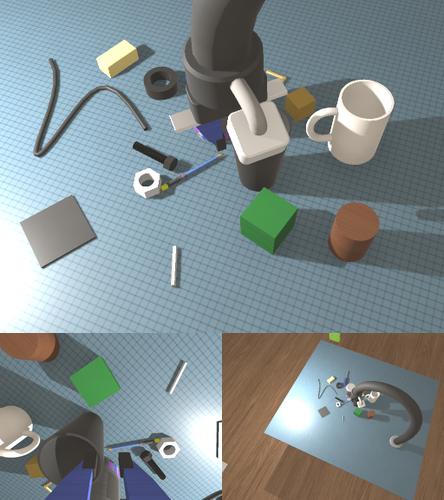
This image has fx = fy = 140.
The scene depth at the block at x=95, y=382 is 18 centimetres.
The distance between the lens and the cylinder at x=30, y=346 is 16 centimetres.
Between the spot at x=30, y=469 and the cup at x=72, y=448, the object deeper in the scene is the spot at x=30, y=469.
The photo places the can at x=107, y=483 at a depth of 21 centimetres.
